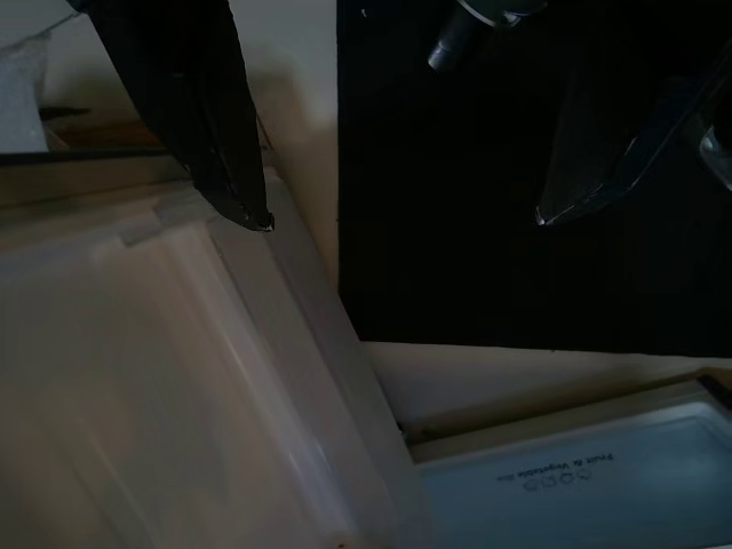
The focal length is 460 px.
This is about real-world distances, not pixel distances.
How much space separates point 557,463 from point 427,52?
598mm

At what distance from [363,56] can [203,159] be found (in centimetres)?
60.1

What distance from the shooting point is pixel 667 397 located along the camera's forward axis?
0.66 metres

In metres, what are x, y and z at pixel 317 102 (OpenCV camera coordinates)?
(-0.070, -0.256, 0.634)

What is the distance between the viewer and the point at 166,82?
65mm

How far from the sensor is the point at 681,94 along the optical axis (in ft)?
0.21

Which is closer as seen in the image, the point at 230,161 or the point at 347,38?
the point at 230,161

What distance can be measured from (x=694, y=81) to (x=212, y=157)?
0.07 meters

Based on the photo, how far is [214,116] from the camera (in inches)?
2.88

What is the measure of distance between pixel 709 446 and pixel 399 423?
1.436ft

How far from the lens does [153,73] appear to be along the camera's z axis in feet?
0.21

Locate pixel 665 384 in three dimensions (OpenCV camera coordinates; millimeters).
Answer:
(464, 157, 694)

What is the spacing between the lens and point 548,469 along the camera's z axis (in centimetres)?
63.4

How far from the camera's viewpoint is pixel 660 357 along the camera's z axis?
2.233ft

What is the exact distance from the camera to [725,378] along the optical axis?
67.6cm

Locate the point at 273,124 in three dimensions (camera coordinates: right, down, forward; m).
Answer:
(-0.134, -0.231, 0.651)

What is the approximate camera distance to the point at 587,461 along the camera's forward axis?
623 millimetres

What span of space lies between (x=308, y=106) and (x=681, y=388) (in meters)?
0.69

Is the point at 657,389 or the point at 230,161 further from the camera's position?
the point at 657,389

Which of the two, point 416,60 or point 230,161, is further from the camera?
point 416,60

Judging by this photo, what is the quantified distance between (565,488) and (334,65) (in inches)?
25.68
